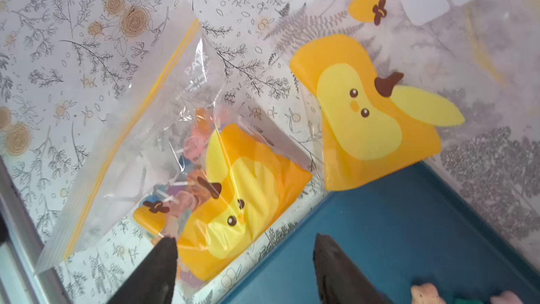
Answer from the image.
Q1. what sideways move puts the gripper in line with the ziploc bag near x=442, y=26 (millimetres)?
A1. Something like 201 millimetres right.

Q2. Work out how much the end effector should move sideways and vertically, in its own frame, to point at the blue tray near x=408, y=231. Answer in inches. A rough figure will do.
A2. You'd move 6 inches right and 3 inches down.

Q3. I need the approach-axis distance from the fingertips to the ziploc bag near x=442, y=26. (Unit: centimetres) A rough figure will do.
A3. Something like 19 centimetres.

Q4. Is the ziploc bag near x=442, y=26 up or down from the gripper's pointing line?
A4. Move the gripper up.

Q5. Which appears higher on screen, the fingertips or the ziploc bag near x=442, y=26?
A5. The ziploc bag near x=442, y=26 is higher in the image.

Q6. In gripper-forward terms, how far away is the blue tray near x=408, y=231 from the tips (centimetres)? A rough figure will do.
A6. Approx. 8 centimetres.

